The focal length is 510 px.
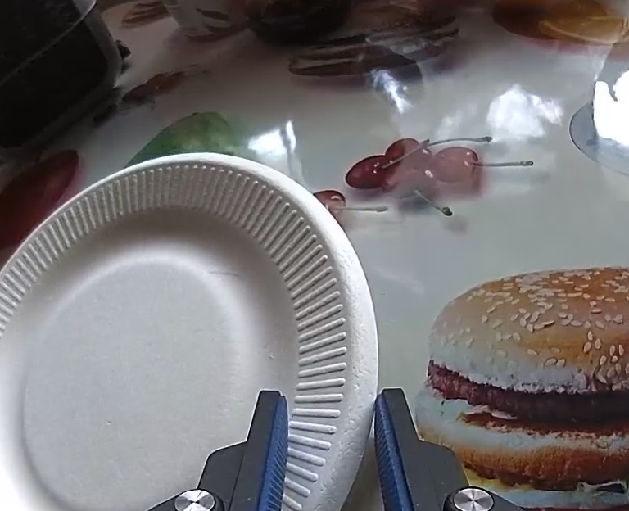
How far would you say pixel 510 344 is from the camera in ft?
0.427

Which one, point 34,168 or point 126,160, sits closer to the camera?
point 126,160

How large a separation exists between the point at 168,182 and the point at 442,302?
0.370 ft

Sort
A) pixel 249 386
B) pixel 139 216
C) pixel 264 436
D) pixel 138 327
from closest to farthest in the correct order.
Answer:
pixel 264 436
pixel 249 386
pixel 138 327
pixel 139 216

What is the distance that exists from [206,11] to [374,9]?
115mm

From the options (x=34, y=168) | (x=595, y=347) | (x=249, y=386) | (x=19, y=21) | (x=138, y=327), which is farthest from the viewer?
(x=34, y=168)

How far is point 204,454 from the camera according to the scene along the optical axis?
0.447 feet

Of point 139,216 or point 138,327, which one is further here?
point 139,216

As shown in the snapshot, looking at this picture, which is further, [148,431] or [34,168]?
[34,168]

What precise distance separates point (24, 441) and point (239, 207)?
118 mm

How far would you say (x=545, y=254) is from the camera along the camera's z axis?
0.472 feet

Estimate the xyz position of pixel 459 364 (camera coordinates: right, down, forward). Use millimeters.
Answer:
(40, 29, 132)

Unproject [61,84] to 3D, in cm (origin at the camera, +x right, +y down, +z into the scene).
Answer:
(-16.6, -11.4, 29.1)

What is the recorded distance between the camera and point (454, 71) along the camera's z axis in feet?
0.705

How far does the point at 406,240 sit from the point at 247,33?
0.218 meters

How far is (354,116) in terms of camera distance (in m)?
0.214

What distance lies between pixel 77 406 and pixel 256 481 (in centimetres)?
10.6

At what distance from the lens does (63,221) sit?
19.8 centimetres

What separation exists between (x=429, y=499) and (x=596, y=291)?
88 millimetres

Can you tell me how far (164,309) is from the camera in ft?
0.559

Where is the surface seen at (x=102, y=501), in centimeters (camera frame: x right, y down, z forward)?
(-6.7, 7.6, 13.5)

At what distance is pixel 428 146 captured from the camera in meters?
0.188

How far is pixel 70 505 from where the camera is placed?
136 millimetres
